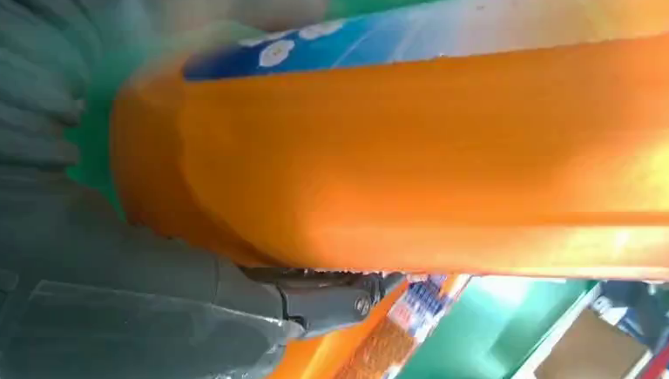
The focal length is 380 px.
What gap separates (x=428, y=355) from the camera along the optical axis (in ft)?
1.46

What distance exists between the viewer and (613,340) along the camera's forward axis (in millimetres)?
761

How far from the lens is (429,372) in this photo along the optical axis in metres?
0.47

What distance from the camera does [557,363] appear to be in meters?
0.80

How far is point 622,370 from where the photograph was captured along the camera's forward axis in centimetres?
73.8

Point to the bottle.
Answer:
[437, 149]

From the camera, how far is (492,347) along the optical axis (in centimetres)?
55.2

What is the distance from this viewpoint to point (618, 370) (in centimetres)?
74.1

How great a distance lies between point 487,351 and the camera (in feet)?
1.80
